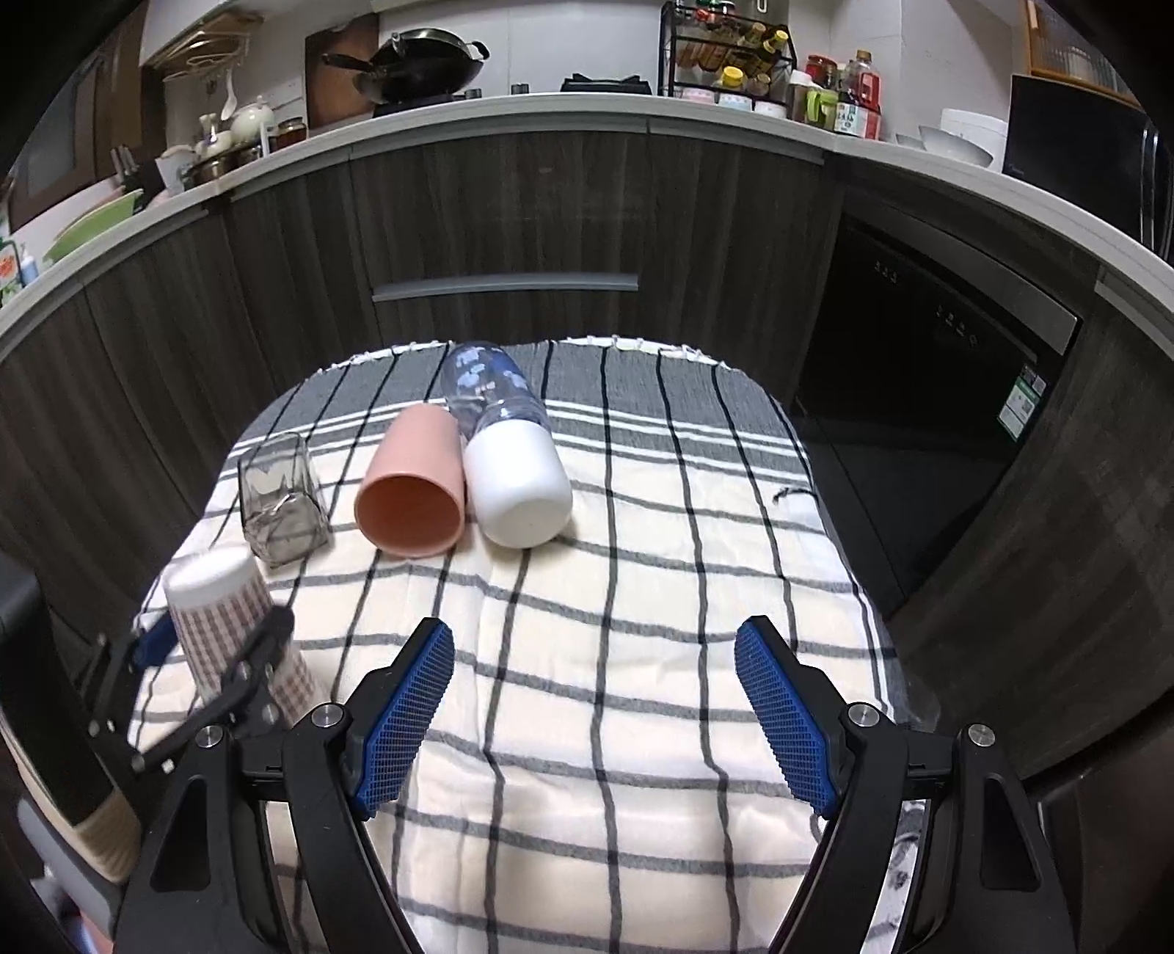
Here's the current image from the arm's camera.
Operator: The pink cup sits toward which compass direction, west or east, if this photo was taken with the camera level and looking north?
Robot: West
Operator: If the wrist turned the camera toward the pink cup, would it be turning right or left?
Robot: Left
